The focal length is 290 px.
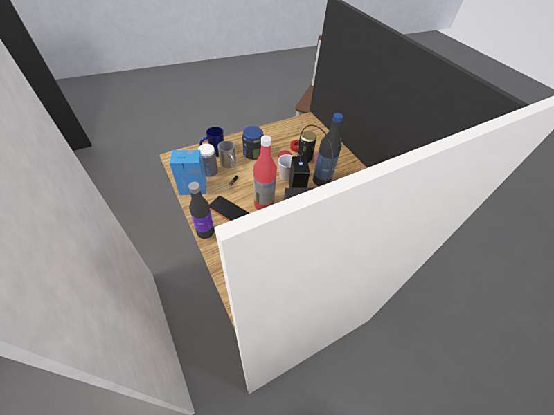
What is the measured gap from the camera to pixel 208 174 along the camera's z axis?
113.2 centimetres

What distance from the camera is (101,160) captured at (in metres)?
2.447

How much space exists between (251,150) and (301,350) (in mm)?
877

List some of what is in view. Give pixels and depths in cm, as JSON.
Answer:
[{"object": "mug", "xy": [214, 140], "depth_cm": 115.3}, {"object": "bottle", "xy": [326, 153], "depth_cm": 101.8}, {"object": "cup", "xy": [282, 169], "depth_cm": 110.5}, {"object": "jar", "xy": [252, 142], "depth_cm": 114.6}]

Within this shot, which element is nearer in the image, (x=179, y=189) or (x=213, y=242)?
(x=213, y=242)

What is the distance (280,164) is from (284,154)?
0.311 feet

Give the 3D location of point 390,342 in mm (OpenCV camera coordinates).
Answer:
(655, 775, 1670)

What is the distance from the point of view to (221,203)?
3.477ft

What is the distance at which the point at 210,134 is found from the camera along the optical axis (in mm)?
1200

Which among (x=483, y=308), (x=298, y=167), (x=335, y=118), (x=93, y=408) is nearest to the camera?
(x=335, y=118)

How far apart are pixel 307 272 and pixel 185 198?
2.254 ft

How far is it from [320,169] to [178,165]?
0.505m

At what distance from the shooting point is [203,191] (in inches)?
42.45

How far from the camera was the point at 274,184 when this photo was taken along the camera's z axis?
0.971m

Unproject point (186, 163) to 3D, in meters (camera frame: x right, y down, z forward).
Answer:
(-0.300, -0.146, 0.964)

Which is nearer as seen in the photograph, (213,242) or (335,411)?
(213,242)

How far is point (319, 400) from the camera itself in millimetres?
1477

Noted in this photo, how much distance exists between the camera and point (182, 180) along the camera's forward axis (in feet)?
3.362
